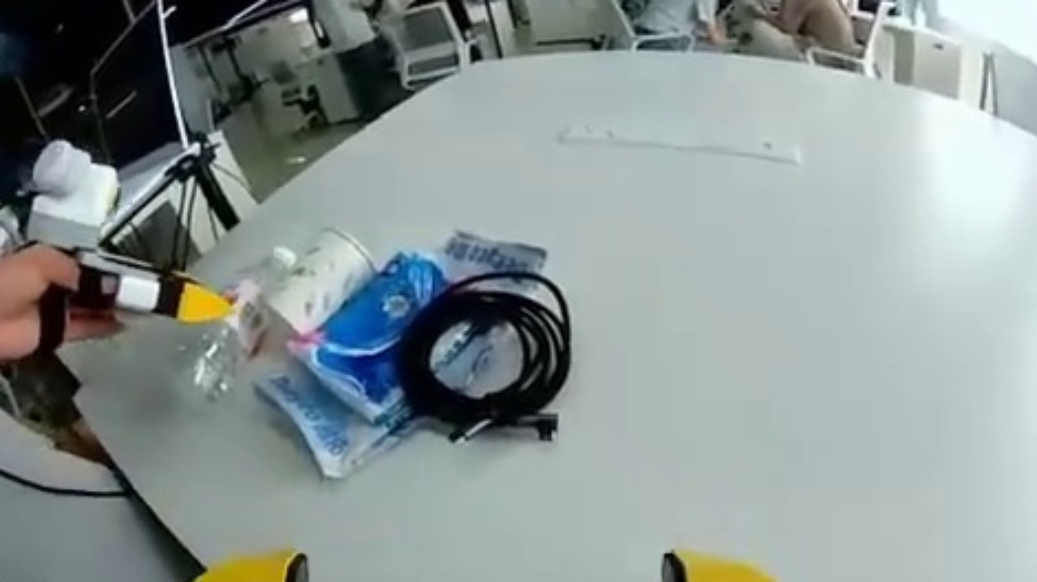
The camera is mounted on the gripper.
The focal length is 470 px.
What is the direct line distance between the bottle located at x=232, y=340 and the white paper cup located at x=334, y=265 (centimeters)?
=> 11
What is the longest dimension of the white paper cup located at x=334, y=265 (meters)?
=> 0.08
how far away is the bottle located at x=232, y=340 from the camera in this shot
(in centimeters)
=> 35
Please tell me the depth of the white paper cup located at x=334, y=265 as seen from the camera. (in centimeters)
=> 34
